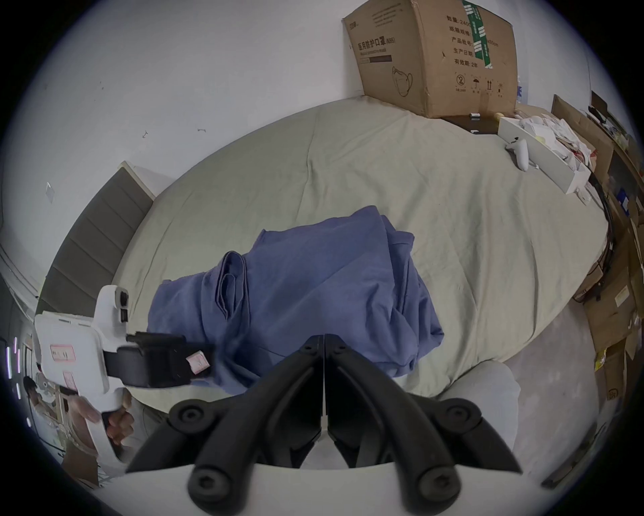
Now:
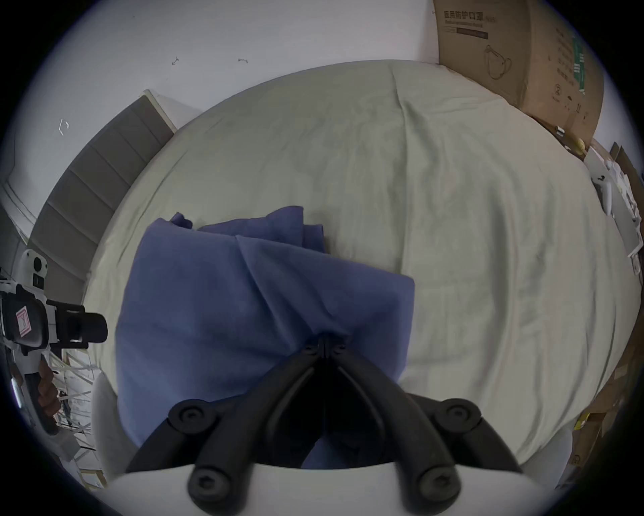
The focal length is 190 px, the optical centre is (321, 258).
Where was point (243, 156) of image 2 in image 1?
[213, 225]
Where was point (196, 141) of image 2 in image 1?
[177, 212]
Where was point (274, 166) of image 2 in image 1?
[232, 231]
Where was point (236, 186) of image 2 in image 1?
[212, 247]
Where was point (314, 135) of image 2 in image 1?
[252, 205]
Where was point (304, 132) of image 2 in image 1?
[247, 203]
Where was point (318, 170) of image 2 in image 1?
[254, 230]
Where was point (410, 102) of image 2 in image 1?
[316, 158]
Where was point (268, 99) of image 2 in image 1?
[225, 170]
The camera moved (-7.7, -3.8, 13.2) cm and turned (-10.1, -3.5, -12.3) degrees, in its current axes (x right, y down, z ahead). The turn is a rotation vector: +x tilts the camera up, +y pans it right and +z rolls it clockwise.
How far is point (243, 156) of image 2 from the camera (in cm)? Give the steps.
In image 1: (213, 225)
Lens distortion: too large to triangulate
Estimated depth ≈ 23.5 cm
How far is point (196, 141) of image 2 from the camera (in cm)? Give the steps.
In image 1: (177, 212)
Lens distortion: too large to triangulate
Estimated depth ≈ 37.5 cm
